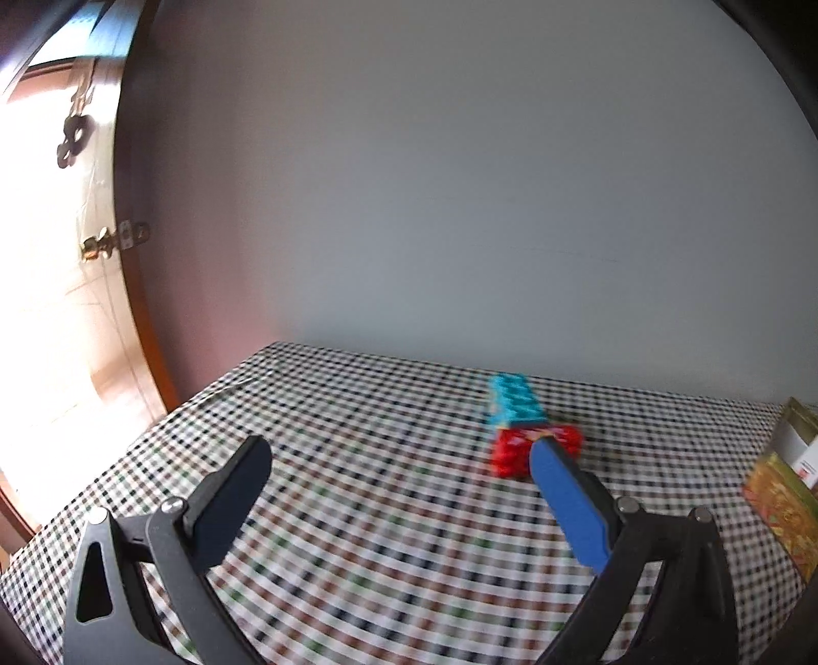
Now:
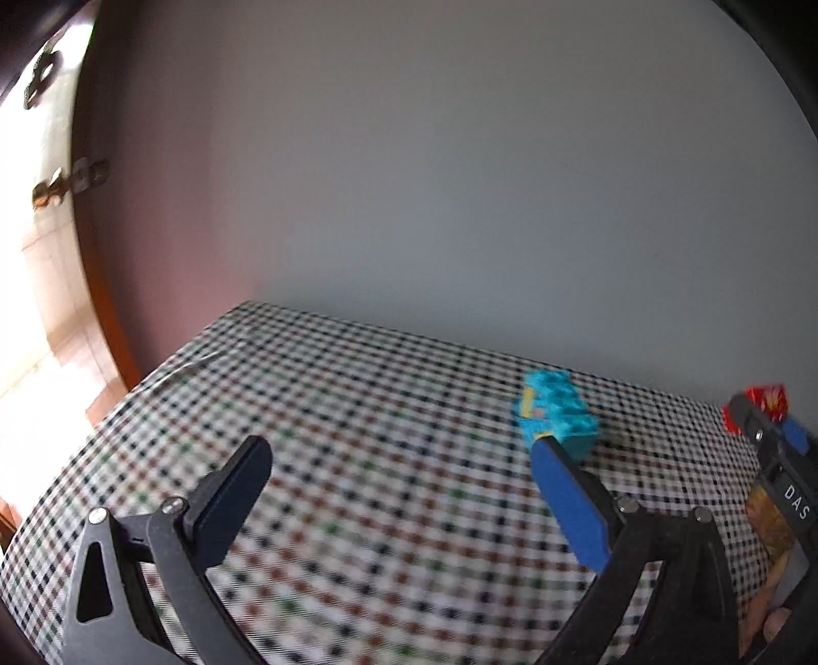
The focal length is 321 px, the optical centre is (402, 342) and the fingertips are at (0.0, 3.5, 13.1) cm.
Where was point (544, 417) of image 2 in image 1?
[498, 411]
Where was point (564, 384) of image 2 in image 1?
[520, 383]
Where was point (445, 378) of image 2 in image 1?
[429, 390]
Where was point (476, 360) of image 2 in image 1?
[460, 376]
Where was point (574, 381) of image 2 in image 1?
[550, 387]
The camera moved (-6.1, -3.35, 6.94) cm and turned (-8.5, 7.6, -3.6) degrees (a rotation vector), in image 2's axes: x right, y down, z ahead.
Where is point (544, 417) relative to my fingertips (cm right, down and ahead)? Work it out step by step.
In image 1: (498, 411)
Lens distortion: too large to triangulate
Depth by eye ~ 21.8 cm
Right of the camera ~ 10.6 cm
Down from the camera ~ 5.6 cm
From the fingertips = (right, down, depth) - fingertips = (10.6, 5.6, 21.8) - (0.0, 3.5, 13.1) = (10.6, 2.1, 8.7) cm
If I closed now, would that point be between the fingertips? no
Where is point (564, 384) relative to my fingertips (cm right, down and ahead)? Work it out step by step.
In image 1: (520, 383)
Lens distortion: too large to triangulate
Depth by eye ~ 22.9 cm
Right of the camera ~ 12.8 cm
Down from the camera ~ 3.3 cm
From the fingertips = (right, down, depth) - fingertips = (12.8, 3.3, 22.9) - (0.0, 3.5, 13.1) = (12.8, -0.2, 9.8) cm
If I closed now, would that point be between the fingertips? no
